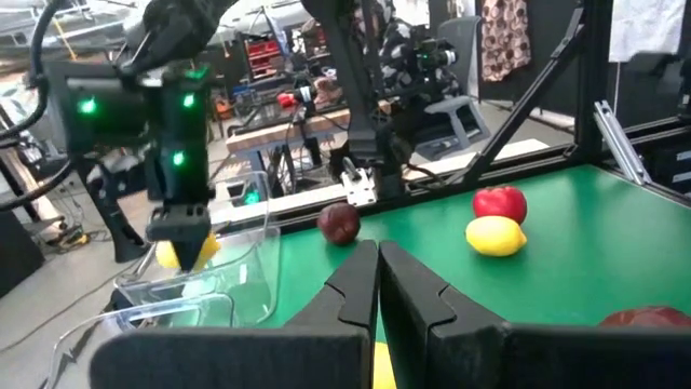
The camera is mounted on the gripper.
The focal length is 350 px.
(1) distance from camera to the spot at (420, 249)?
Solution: Seen from the camera, the spot at (420, 249) lies at a depth of 20.0 inches.
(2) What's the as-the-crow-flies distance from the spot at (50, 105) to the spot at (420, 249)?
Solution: The Euclidean distance from the spot at (50, 105) to the spot at (420, 249) measures 17.3 inches.
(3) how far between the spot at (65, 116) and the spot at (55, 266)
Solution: The distance separating the spot at (65, 116) and the spot at (55, 266) is roughly 136.1 inches.
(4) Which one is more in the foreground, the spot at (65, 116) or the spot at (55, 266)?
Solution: Of the spot at (55, 266) and the spot at (65, 116), the one nearer the lens is the spot at (65, 116).
